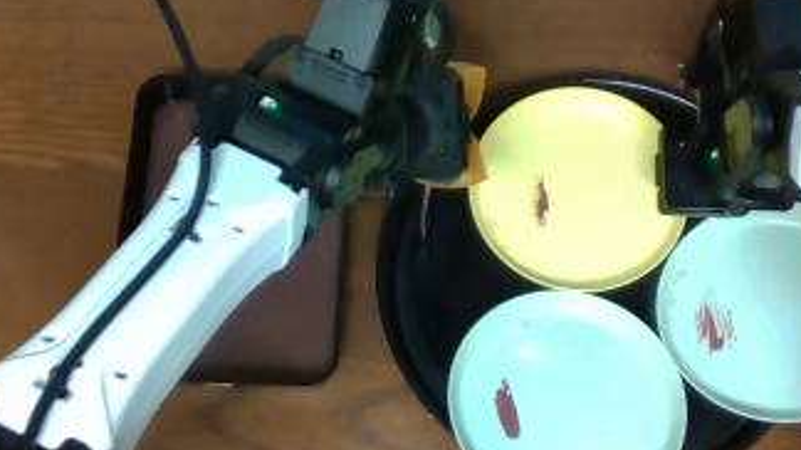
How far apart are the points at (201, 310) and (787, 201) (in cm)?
52.8
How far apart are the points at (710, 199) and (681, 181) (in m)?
0.026
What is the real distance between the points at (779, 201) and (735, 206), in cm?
3.6
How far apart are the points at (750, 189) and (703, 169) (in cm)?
4.4
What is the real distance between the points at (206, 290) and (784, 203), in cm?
52.4
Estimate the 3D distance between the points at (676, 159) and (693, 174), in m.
0.017
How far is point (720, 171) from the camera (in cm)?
81.4
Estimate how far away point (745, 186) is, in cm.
80.2
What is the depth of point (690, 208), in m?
0.853
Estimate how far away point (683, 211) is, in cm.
85.9
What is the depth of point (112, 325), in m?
0.472
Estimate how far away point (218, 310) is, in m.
0.518
